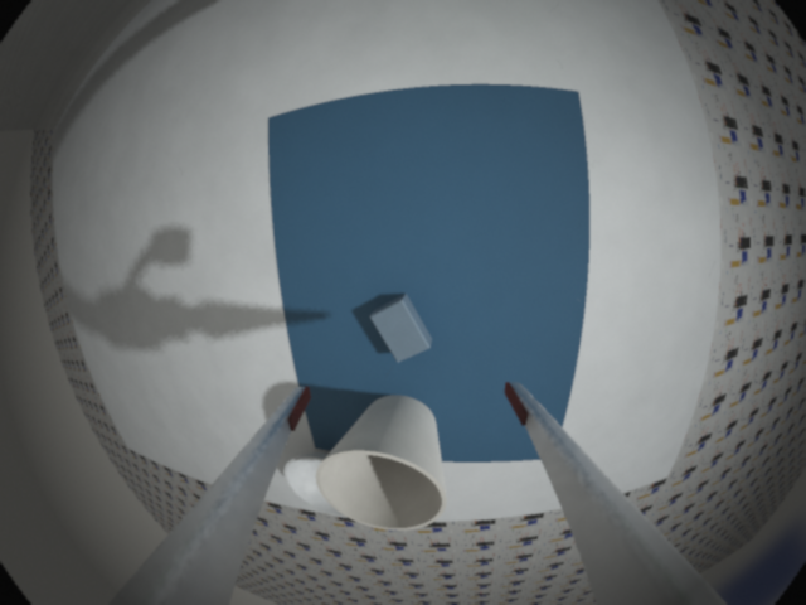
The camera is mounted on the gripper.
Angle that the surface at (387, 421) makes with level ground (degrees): 81
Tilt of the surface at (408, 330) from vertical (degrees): 89
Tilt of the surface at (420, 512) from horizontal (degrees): 80
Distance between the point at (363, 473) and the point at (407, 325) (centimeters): 13.0
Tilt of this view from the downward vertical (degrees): 19
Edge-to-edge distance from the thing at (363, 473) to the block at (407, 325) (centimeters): 3.6
